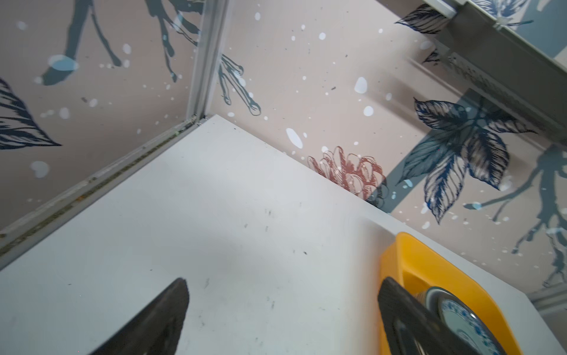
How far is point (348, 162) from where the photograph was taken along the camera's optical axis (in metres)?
0.567

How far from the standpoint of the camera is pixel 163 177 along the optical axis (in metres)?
0.345

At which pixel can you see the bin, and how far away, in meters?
[407,258], 0.452 meters

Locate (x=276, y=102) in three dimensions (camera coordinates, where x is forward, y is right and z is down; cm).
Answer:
(52.3, -1.6, -17.4)

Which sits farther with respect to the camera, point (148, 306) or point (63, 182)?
point (63, 182)

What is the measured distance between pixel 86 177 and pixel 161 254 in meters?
0.199

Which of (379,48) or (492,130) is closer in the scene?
(379,48)

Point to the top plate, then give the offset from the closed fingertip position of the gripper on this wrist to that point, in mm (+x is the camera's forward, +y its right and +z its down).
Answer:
[460, 319], offset (263, 321, 196)

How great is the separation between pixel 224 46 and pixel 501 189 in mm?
783

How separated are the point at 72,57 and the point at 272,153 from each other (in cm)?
38.9

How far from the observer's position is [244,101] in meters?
0.538

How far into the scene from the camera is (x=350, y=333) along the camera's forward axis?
31.0 cm

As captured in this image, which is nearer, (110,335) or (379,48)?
(110,335)

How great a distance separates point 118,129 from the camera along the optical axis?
35.1 centimetres

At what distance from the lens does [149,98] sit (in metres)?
0.389

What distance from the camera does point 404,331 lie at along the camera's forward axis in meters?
0.079

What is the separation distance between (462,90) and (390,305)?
1.755ft

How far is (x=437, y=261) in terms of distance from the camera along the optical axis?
0.437m

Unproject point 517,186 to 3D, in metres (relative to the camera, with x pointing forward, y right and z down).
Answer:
(0.506, 0.600, 0.031)
